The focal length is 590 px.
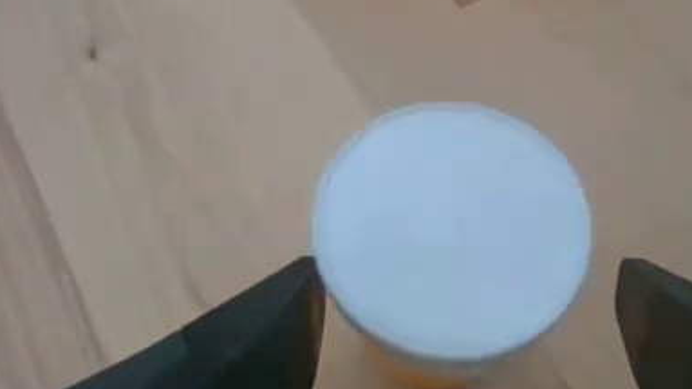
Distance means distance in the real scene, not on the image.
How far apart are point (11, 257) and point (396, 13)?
5.69 inches

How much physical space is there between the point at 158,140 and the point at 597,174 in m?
0.14

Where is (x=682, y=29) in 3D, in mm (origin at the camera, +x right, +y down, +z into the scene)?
(112, -55, 179)

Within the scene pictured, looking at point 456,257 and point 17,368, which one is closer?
point 456,257

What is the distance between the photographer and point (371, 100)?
0.19 meters

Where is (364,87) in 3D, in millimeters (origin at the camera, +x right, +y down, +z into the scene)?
(7, -35, 192)

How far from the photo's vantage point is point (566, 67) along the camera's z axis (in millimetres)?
180

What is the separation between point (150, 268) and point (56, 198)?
4.5 centimetres

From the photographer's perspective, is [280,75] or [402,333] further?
[280,75]

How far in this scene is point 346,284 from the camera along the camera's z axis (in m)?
0.08

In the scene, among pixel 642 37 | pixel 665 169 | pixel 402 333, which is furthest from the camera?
pixel 642 37

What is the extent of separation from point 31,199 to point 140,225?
4.0 centimetres

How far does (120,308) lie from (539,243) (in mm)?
125

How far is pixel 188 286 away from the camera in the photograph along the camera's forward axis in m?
0.17

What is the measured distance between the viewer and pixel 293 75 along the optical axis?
201mm

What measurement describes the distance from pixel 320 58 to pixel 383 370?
11.0 centimetres

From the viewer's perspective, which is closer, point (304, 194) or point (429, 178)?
point (429, 178)

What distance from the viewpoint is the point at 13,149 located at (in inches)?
8.13

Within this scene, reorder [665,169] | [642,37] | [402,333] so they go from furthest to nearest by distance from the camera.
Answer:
[642,37] > [665,169] > [402,333]

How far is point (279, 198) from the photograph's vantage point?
0.574ft

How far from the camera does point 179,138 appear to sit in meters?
0.20

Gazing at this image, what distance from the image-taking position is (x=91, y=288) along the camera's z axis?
0.562 feet

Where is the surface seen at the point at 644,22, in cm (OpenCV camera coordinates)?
(10.0, -5.8, 18.3)
